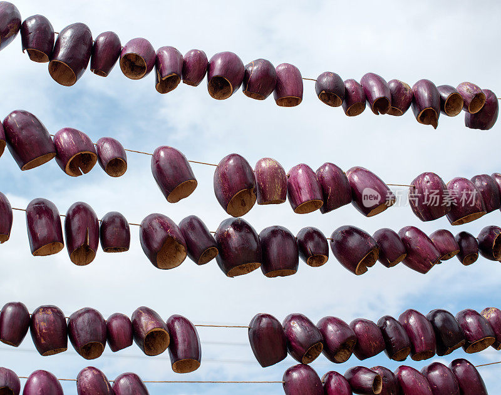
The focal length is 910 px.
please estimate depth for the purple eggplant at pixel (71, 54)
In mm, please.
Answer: 1567 millimetres
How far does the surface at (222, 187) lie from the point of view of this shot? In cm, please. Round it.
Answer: 155 centimetres
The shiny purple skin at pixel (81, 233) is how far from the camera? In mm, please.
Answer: 1509 millimetres
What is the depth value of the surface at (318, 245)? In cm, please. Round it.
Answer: 164 centimetres
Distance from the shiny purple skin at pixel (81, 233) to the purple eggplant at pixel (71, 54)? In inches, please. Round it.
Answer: 12 inches
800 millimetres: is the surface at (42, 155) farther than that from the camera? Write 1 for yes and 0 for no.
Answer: 1
